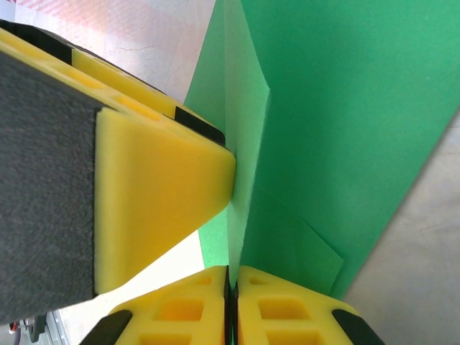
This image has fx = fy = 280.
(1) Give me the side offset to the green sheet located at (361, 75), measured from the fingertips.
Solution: right by 0.034 m
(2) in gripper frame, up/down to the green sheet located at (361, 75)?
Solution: up by 0.063 m
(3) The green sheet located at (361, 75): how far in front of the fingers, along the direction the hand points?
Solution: 0.010 m
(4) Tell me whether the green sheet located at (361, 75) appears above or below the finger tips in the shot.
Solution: above
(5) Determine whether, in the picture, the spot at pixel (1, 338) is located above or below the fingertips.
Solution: below
